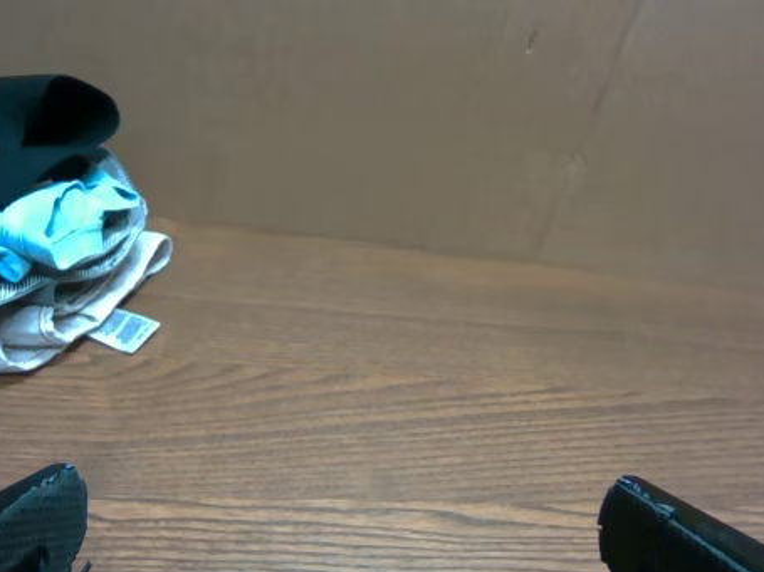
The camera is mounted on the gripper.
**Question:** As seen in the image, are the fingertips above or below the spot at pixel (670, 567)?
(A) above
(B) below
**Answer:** A

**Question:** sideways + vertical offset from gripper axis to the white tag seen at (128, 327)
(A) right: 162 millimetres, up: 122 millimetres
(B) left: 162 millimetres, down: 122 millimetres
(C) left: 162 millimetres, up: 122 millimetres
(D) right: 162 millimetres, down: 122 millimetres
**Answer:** B

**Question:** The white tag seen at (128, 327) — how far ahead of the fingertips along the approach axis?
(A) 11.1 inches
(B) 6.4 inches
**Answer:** A

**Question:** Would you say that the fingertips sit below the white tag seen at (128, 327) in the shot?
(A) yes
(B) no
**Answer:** A

